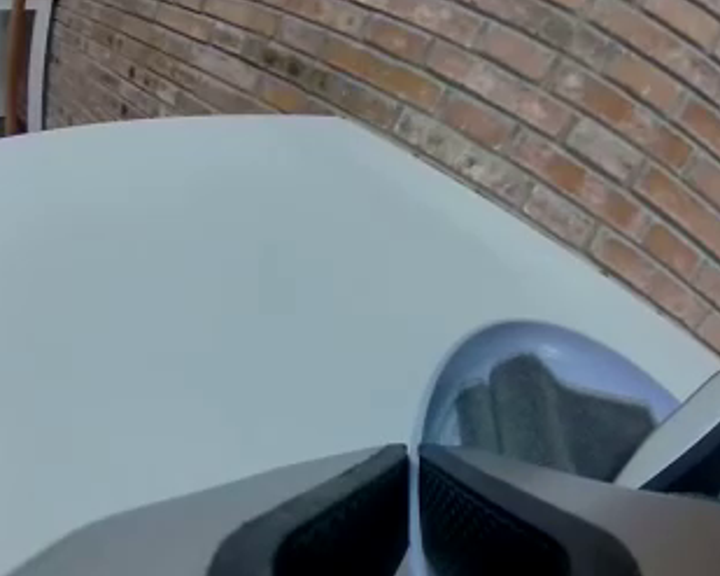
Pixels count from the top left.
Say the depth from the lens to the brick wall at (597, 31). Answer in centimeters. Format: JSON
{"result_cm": 35.3}
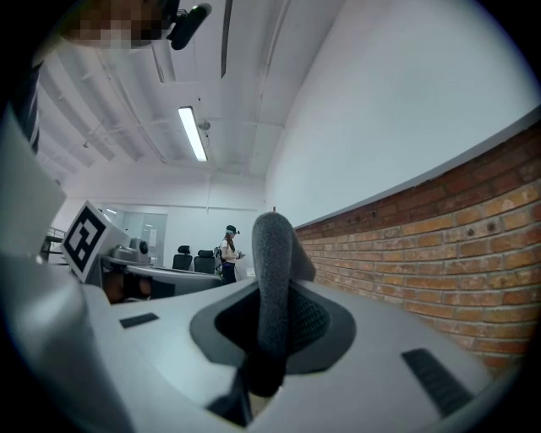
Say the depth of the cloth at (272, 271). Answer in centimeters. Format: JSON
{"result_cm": 9.3}
